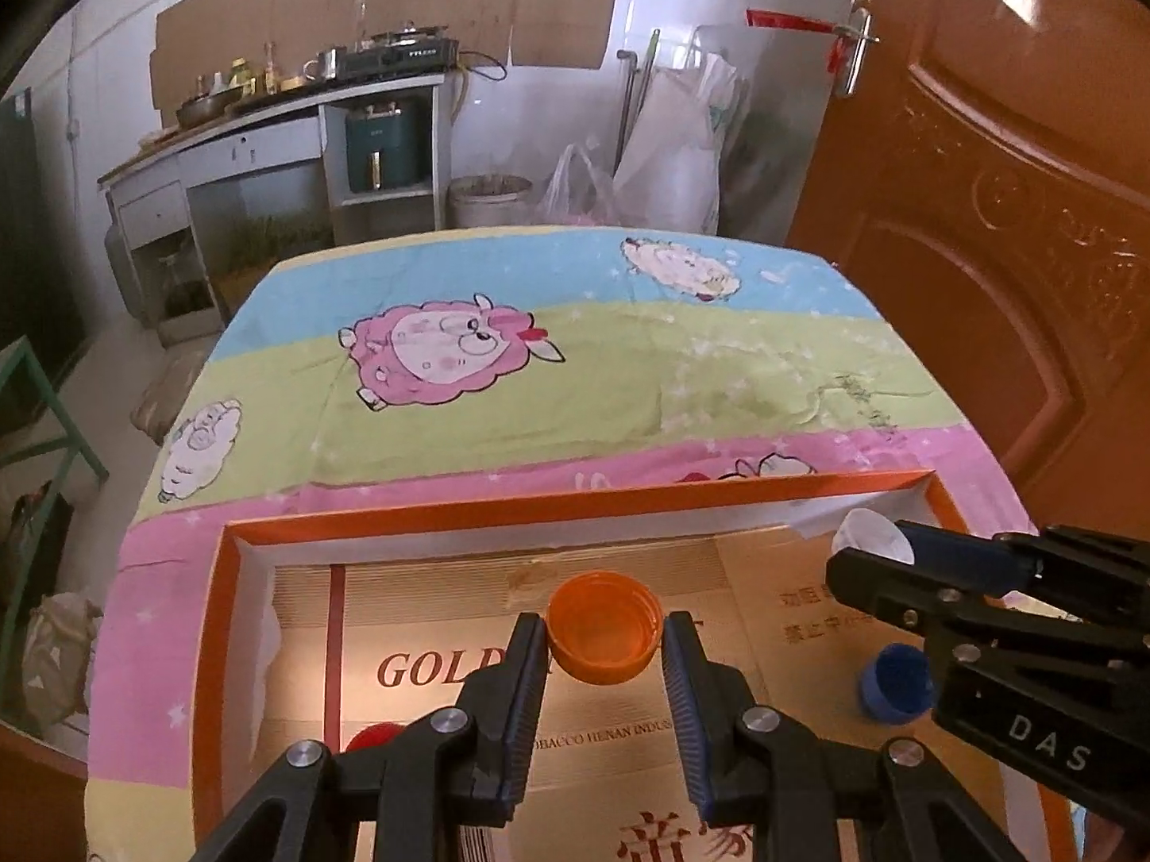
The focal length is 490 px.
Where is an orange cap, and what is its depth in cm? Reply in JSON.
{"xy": [604, 621], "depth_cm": 12.2}
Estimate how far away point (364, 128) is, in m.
0.961
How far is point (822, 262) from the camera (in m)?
0.423
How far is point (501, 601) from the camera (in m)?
0.167
